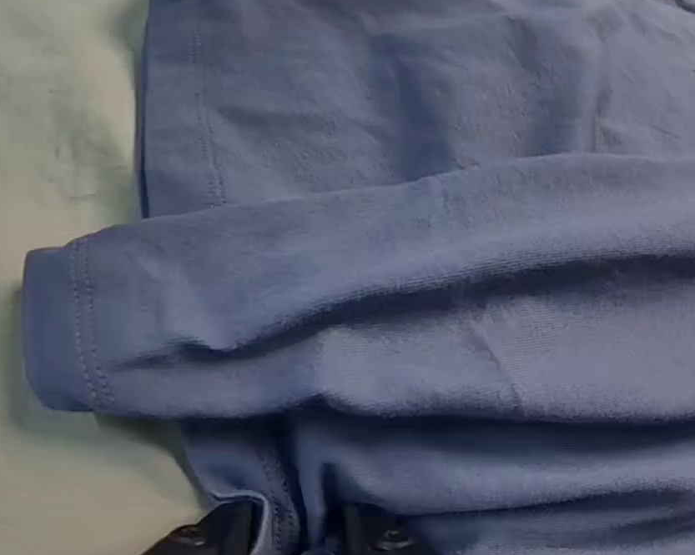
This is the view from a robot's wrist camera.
Measured from the camera, the spot at [512, 362] is 9.7 centimeters away.
In camera coordinates, the spot at [547, 422] has a depth of 9.7 centimeters.
Straight-line distance, the spot at [496, 385] to the spot at [309, 502]: 4.7 centimeters.
Seen from the camera, the spot at [178, 201] lies at a depth of 11.8 centimeters.
